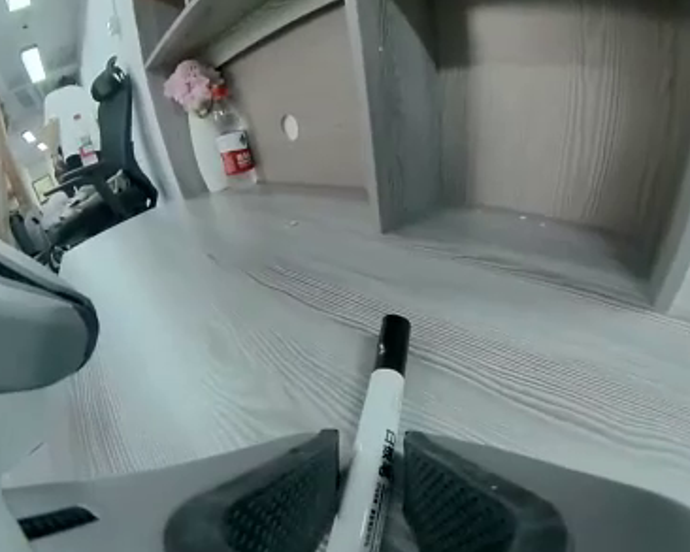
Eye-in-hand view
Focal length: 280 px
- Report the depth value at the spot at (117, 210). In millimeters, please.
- Looks like 1104 millimeters.
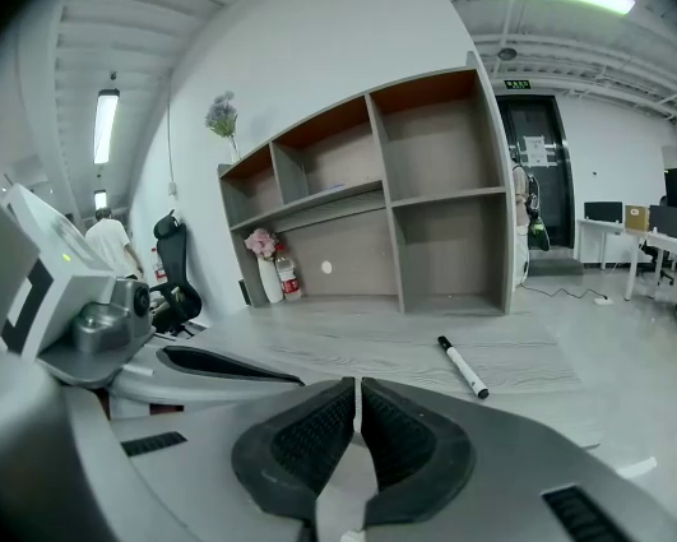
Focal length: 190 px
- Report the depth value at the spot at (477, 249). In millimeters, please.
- Looks like 443 millimeters.
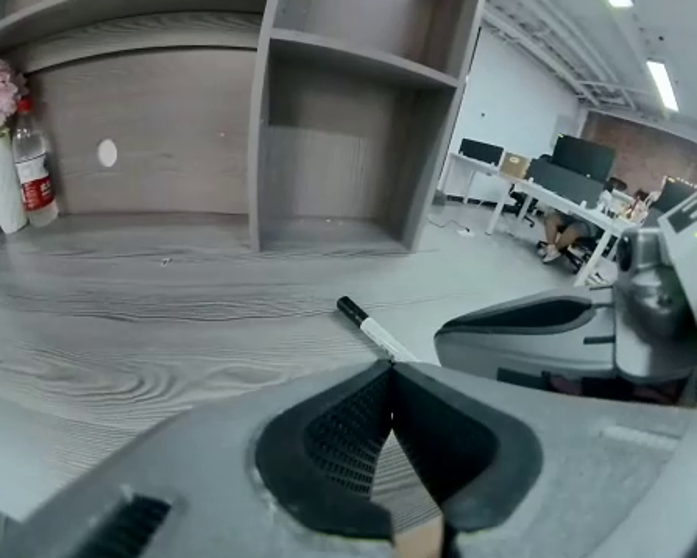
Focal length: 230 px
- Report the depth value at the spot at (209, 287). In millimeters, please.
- Looks like 262 millimeters.
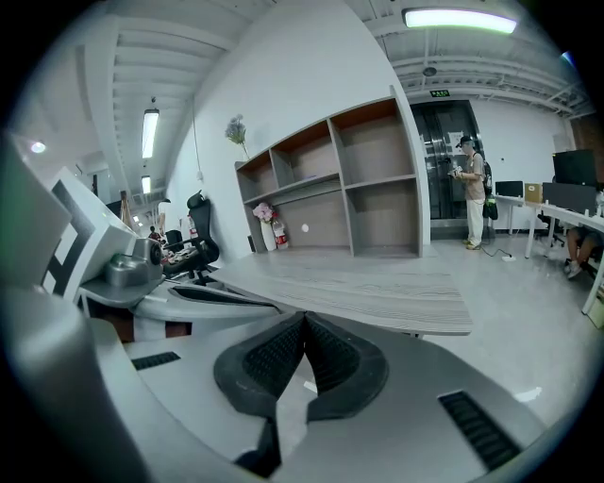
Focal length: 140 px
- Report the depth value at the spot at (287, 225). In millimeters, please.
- Looks like 872 millimeters.
